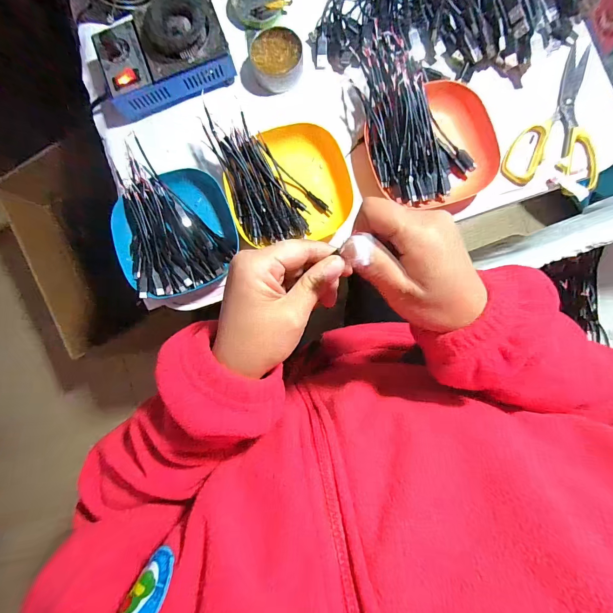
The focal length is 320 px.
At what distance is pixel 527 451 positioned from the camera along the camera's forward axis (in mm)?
199

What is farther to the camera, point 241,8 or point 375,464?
point 241,8

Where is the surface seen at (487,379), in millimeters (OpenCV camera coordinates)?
(127, 51, 225)

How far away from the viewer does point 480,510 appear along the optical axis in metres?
0.183

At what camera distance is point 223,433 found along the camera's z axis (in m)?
0.203

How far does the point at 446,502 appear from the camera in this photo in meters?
0.192

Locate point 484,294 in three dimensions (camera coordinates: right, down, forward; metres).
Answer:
(0.128, -0.009, 0.230)

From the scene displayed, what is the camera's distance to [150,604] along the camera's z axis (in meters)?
0.162

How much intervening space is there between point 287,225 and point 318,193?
0.212 ft

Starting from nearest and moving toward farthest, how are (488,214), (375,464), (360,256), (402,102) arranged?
(360,256) → (375,464) → (402,102) → (488,214)

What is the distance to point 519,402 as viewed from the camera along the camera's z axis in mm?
254

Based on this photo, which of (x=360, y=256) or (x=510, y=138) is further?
(x=510, y=138)

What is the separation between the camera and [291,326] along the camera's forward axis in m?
0.211

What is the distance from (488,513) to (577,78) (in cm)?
47.4

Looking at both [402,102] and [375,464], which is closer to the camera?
[375,464]

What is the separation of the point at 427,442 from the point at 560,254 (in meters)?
0.367

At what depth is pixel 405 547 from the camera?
0.177m

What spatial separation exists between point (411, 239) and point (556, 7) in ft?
1.298

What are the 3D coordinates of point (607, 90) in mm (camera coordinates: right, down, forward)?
(352, -253, 376)

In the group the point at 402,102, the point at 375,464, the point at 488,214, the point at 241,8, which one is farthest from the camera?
the point at 488,214

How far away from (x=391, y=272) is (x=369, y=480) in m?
0.137

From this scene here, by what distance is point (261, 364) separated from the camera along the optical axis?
21.3 cm

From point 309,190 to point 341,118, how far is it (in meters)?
0.100
